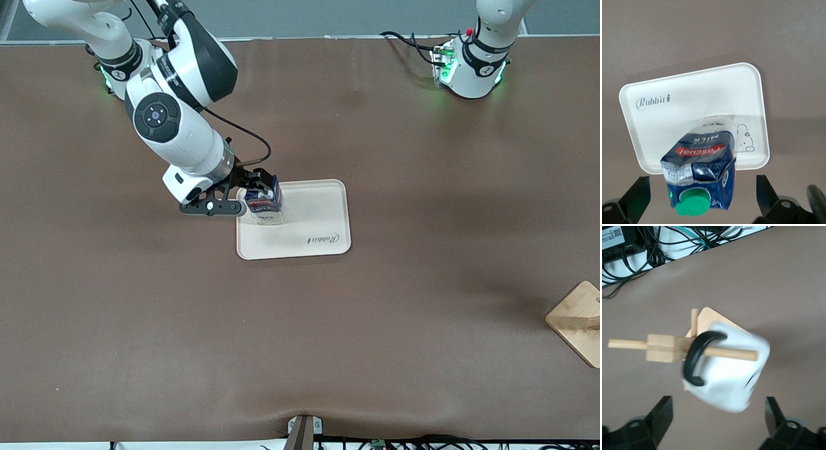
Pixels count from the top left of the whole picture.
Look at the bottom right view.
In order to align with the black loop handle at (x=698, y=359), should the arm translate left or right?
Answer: Left
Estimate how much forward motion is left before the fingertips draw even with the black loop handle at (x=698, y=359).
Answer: 2.4 cm
